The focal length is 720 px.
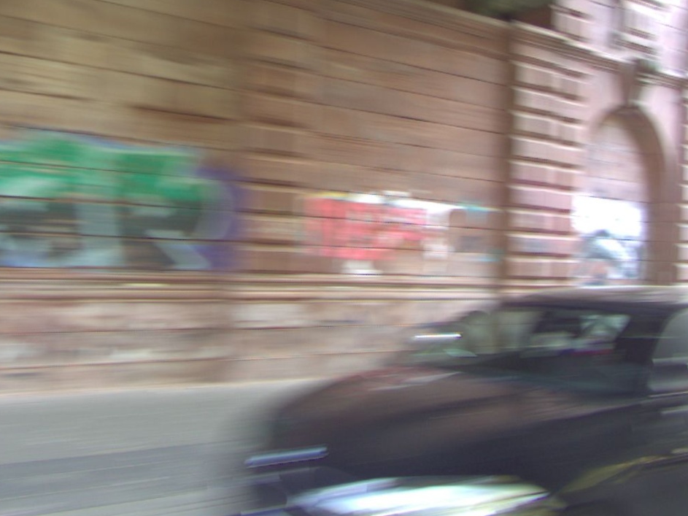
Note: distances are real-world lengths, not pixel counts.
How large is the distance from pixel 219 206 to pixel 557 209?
552cm

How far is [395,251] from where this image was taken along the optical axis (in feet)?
29.9

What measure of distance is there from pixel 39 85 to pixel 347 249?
12.8 feet

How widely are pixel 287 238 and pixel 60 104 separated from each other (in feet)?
8.97

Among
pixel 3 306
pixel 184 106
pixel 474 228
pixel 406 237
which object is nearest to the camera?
pixel 3 306

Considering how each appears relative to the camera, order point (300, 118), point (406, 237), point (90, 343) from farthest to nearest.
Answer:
point (406, 237), point (300, 118), point (90, 343)

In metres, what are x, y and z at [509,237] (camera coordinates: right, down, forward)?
(2.18, -0.26, 10.13)

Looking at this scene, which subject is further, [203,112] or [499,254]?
[499,254]

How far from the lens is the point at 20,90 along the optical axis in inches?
247

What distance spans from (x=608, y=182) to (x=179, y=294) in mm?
8023

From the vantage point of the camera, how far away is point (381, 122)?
882 centimetres

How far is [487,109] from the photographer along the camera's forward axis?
998cm

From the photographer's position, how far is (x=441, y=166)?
31.2ft

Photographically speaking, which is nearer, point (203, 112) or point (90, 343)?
point (90, 343)

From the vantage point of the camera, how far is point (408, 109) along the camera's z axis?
30.2 feet

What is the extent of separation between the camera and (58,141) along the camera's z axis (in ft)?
21.2

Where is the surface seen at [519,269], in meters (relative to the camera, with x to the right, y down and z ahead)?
(2.33, 0.16, 10.23)

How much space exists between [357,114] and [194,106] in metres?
2.13

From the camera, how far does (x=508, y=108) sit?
10.1 m

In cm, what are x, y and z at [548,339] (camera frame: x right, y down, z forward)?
(131, 52, 492)

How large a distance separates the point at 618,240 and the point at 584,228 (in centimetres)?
91

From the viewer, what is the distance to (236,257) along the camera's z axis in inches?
300

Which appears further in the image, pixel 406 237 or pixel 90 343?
pixel 406 237
